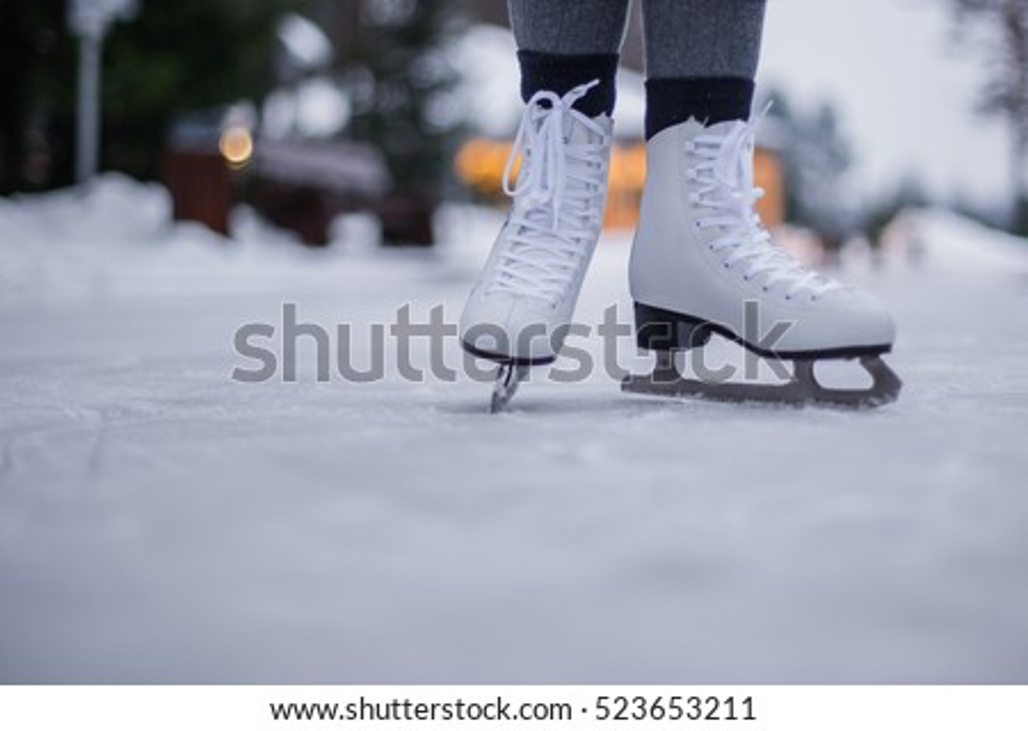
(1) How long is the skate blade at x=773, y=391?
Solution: 0.26 meters
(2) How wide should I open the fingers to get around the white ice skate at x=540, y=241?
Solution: 0.09 meters
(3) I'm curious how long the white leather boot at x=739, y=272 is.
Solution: 0.31 meters
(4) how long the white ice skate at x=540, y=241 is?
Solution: 0.31 meters
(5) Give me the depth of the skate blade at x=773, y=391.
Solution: 1.63 meters
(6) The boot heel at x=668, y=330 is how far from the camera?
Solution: 1.66 meters
